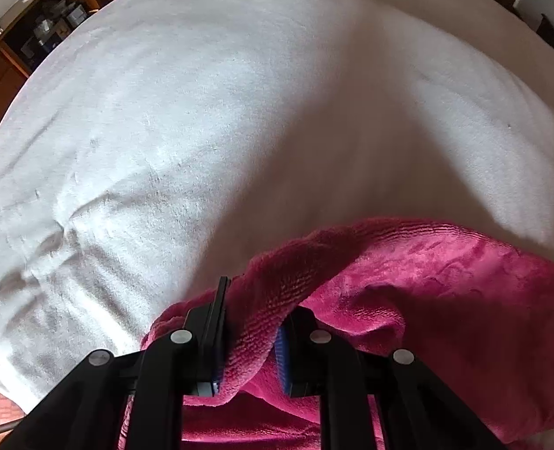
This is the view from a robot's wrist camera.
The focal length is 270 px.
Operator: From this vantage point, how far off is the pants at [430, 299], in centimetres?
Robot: Roughly 18.4 centimetres.
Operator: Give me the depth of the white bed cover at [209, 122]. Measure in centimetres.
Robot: I'd estimate 24.3 centimetres.
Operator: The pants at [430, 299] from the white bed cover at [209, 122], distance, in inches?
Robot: 9.8 inches
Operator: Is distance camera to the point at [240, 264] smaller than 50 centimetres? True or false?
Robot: true
